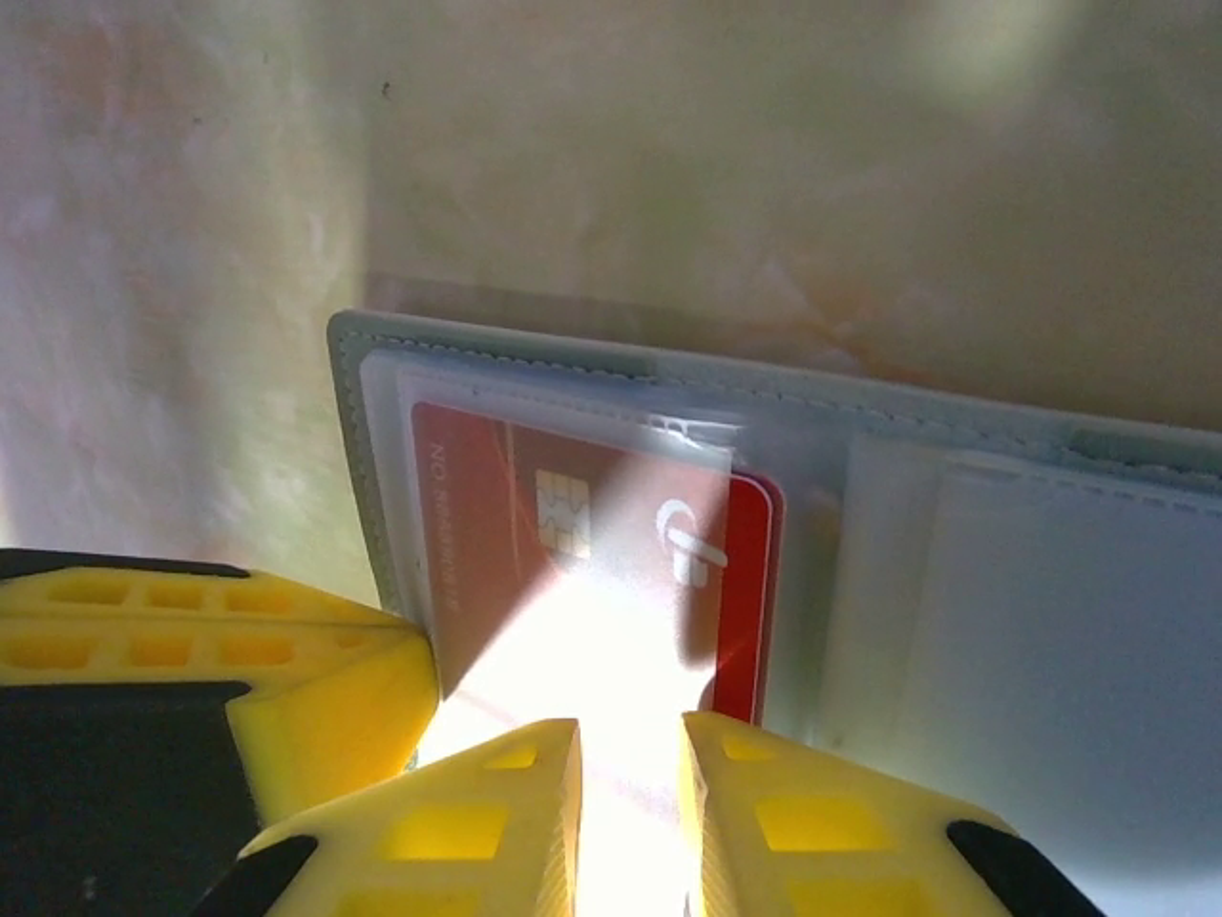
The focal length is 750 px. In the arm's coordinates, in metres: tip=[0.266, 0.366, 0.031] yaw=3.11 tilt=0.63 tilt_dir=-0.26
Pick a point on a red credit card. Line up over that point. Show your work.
Red credit card: pixel (753, 574)
Going straight down, the gripper lands at: (658, 723)
Offset right in the picture ≈ 0.013 m
Offset up in the picture ≈ 0.024 m
Picture right, in the arm's axes = (cos(yaw), sin(yaw)) = (cos(3.11), sin(3.11)) = (-1.000, 0.032)
Picture up, in the arm's axes = (-sin(yaw), cos(yaw)) = (-0.032, -1.000)
Move = offset right × picture right + offset up × picture up = 0.013 × (-1.000, 0.032) + 0.024 × (-0.032, -1.000) = (-0.014, -0.024) m
New position = tip + move = (0.266, 0.366) + (-0.014, -0.024) = (0.252, 0.342) m
Length of the move = √((-0.014)² + (-0.024)²) = 0.028 m
Lined up already (within 0.02 m)? 0.028 ≥ 0.02, so no
